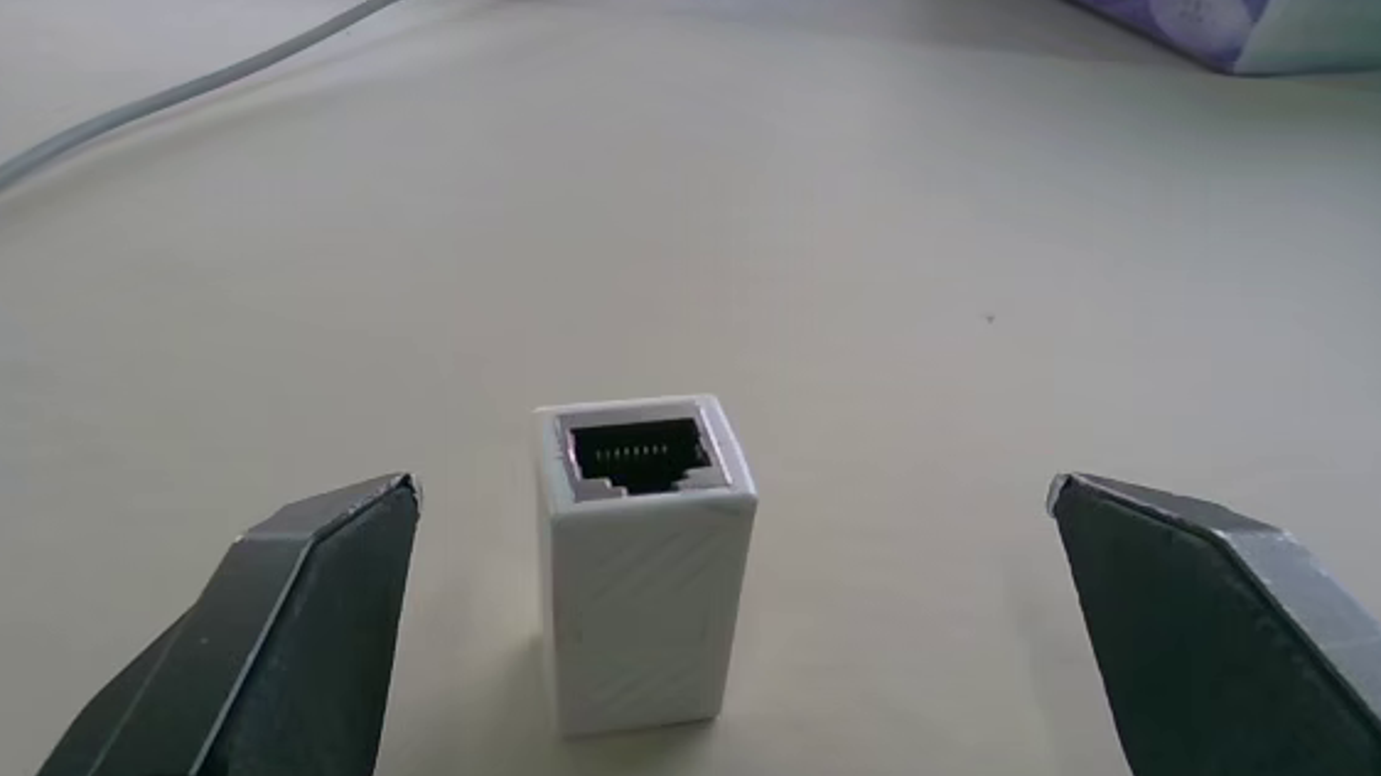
Question: Sanity check: how long is the white coupler really? Tell me briefly.
Answer: Along its longest axis, the white coupler measures 40 millimeters.

Question: how wide the white coupler is? Tell me briefly.
Answer: The true width of the white coupler is 22 millimeters.

Question: What depth does the camera see the white coupler at? Tell me briefly.
Answer: Measured from the camera, the white coupler is 103 millimeters away.

